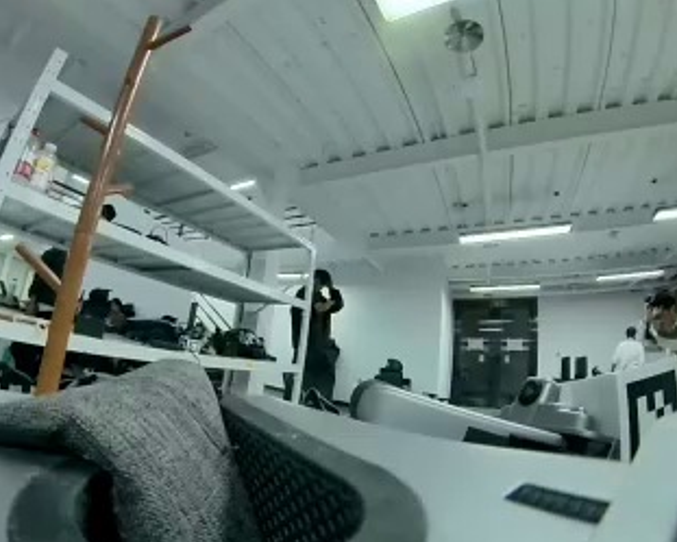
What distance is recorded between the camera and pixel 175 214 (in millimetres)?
1856

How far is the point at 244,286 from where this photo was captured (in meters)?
1.707

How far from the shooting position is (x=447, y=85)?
2228mm

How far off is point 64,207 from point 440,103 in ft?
8.362

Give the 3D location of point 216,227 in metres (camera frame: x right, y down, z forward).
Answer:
(-0.789, -0.288, 2.066)

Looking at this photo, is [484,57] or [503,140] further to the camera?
[503,140]

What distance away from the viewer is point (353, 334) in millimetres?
6120

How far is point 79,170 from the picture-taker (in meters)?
1.250

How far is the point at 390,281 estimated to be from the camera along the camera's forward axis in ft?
20.147

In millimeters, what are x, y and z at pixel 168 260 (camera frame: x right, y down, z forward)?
(-689, -38, 1233)

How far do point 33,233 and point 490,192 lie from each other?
3950mm

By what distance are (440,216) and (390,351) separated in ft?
8.409

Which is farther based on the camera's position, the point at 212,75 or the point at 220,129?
the point at 220,129

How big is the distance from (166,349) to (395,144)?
252.4 cm

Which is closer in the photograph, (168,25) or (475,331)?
(168,25)

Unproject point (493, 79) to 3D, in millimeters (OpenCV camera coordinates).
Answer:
(1146, -1249, 2154)

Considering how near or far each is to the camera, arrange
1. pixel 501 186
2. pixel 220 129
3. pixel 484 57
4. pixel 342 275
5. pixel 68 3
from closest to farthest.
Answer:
pixel 68 3 < pixel 484 57 < pixel 220 129 < pixel 501 186 < pixel 342 275

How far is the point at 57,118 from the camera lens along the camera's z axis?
87.5cm

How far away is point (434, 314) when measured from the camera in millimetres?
5842

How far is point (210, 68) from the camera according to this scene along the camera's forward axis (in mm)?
1923

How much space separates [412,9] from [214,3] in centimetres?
98.7

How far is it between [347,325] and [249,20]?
5.240 meters

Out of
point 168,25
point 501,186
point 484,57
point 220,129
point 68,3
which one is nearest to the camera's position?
point 68,3
